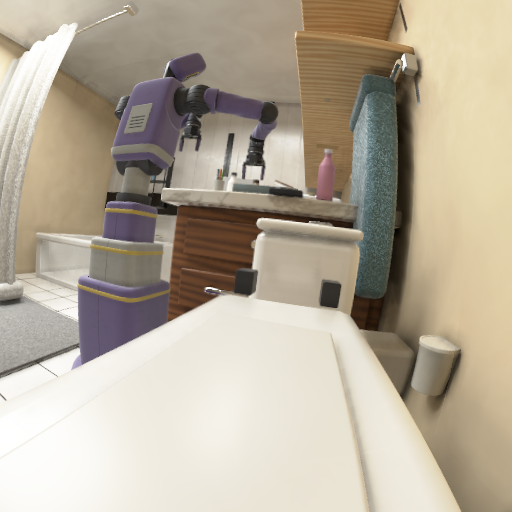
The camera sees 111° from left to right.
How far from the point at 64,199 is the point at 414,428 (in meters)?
3.994

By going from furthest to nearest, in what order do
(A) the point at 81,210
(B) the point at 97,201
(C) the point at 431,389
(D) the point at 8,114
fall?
1. (B) the point at 97,201
2. (A) the point at 81,210
3. (D) the point at 8,114
4. (C) the point at 431,389

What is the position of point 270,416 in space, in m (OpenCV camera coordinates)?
(0.007, 0.074, 0.106)

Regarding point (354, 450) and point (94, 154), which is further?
point (94, 154)

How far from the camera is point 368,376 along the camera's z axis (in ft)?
0.548

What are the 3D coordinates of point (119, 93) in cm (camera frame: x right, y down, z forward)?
(-202.7, -241.4, 302.3)

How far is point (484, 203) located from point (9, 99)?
10.146 feet

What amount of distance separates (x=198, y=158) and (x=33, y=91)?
7.904 feet

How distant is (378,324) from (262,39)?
260.9 cm

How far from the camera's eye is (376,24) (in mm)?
849

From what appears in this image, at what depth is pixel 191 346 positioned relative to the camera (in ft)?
0.562

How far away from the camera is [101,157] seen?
344.2 centimetres

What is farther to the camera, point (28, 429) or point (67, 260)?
point (67, 260)

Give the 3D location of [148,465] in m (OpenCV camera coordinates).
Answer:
(-0.036, 0.071, 0.064)

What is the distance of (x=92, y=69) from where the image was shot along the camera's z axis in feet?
7.569

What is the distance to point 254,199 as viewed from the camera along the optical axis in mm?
1003

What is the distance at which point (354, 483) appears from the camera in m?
0.064

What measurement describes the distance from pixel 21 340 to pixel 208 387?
1569 millimetres

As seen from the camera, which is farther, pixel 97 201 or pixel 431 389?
pixel 97 201

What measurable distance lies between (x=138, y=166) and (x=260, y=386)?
2.645ft

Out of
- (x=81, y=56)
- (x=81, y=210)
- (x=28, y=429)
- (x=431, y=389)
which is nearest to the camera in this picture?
(x=28, y=429)

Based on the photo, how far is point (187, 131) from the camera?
100.3 cm

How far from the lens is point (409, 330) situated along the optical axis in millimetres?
686
